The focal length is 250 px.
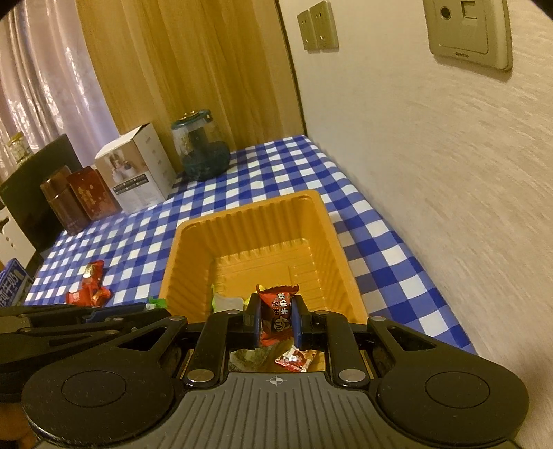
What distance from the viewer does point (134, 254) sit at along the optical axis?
1.537ft

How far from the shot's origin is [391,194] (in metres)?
0.335

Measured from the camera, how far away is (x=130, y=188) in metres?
0.558

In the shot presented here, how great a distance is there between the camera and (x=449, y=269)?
0.236 meters

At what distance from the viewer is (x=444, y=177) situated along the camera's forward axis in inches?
8.16

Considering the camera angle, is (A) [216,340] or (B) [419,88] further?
(B) [419,88]

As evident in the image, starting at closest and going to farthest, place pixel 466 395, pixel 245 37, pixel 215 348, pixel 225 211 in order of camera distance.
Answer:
1. pixel 466 395
2. pixel 215 348
3. pixel 225 211
4. pixel 245 37

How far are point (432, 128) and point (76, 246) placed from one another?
0.798 metres

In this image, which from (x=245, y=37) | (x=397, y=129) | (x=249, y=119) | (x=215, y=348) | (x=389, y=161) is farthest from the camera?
(x=249, y=119)

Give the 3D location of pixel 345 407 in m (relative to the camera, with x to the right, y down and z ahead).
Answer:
(0.015, 0.037, 0.046)

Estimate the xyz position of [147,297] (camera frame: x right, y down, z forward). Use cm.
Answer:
(-20.2, 9.3, 37.1)

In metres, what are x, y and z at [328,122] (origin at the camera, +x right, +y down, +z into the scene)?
(0.112, -0.245, 0.496)

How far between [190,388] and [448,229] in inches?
10.57

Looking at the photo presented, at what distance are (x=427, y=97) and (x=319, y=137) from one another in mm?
432

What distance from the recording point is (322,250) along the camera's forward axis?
309mm

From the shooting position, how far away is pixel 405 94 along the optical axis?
0.714ft

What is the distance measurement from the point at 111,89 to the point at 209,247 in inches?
21.44

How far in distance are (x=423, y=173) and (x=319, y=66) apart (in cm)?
32.3

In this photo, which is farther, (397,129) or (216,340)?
(397,129)

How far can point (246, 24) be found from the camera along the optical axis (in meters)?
0.476

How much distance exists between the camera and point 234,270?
37.0 cm

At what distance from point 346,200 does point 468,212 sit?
0.820 ft

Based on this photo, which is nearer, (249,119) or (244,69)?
(244,69)
